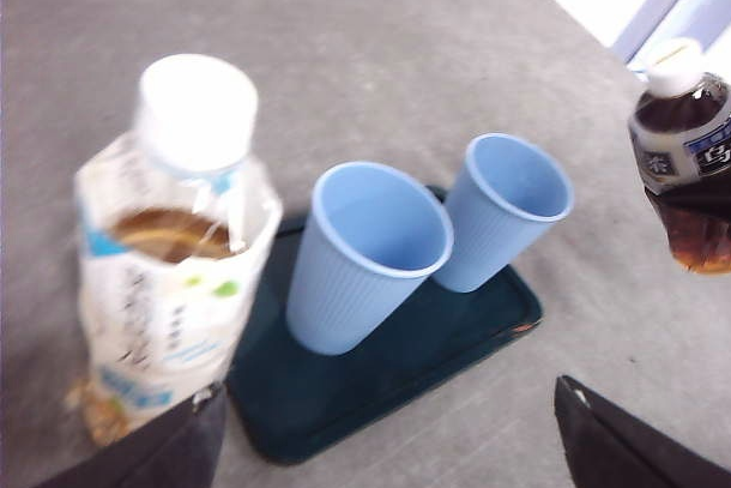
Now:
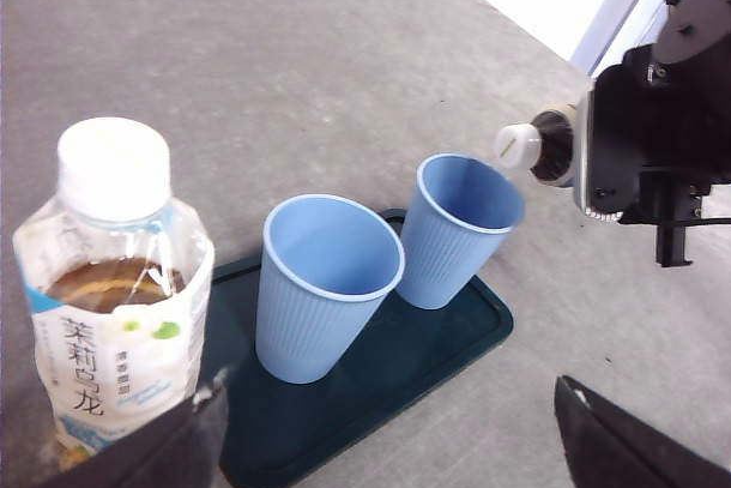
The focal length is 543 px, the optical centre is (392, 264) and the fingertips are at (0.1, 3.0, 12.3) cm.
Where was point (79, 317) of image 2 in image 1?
[142, 266]
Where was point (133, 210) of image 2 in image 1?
[210, 160]
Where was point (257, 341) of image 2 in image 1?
[288, 306]
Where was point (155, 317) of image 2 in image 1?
[219, 273]
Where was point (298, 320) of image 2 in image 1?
[338, 291]
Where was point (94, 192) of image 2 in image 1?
[172, 137]
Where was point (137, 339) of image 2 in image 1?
[196, 295]
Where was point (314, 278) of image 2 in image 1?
[362, 249]
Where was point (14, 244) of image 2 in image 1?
[80, 182]
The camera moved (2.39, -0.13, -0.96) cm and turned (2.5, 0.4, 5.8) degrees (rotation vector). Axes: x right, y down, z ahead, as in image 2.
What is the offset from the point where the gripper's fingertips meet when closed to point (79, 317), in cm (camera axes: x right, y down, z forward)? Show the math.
In image 1: (142, 266)
Lens distortion: small
Without the rotation = (142, 266) rotated by (-2.5, -0.4, -5.8) degrees = (140, 315)
Disparity in x = 140 − 79 = 61 px
Pixels from centre = 140 − 392 = -252 px
Depth = (focal length × move right − pixels from centre × move ahead) ÷ disparity = (543 × 2.39 − (-252) × (-0.96)) ÷ 61 = (1297.77 − 241.92) ÷ 61 = 1055.85 ÷ 61 = 17.3 cm
Right of the camera = (x − centre x) × depth ÷ focal length = (79 − 392) × 17.3 ÷ 543 = -10.0 cm
Down from the camera = (y − centre y) × depth ÷ focal length = (317 − 264) × 17.3 ÷ 543 = 1.7 cm
Offset = (right, down, depth) − fingertips = (-10.0, 1.7, 17.3) − (0.1, 3.0, 12.3) = (-10.1, -1.3, 5.0) cm
Between the fingers? no
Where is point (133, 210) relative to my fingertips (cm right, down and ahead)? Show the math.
In image 1: (210, 160)
Lens distortion: small
Without the rotation = (210, 160) rotated by (-2.5, -0.4, -5.8) degrees = (199, 203)
Disparity in x = 199 − 133 = 66 px
Pixels from centre = 199 − 392 = -193 px
Depth = (focal length × move right − pixels from centre × move ahead) ÷ disparity = (543 × 2.39 − (-193) × (-0.96)) ÷ 66 = (1297.77 − 185.28) ÷ 66 = 1112.49 ÷ 66 = 16.9 cm
Right of the camera = (x − centre x) × depth ÷ focal length = (133 − 392) × 16.9 ÷ 543 = -8.1 cm
Down from the camera = (y − centre y) × depth ÷ focal length = (210 − 264) × 16.9 ÷ 543 = -1.7 cm
Offset = (right, down, depth) − fingertips = (-8.1, -1.7, 16.9) − (0.1, 3.0, 12.3) = (-8.2, -4.7, 4.6) cm
Between the fingers? no
